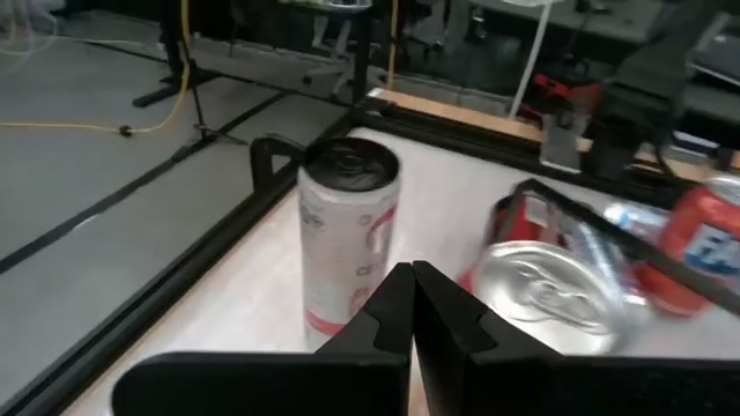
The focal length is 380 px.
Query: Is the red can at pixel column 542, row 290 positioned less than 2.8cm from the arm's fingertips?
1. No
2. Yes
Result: 1
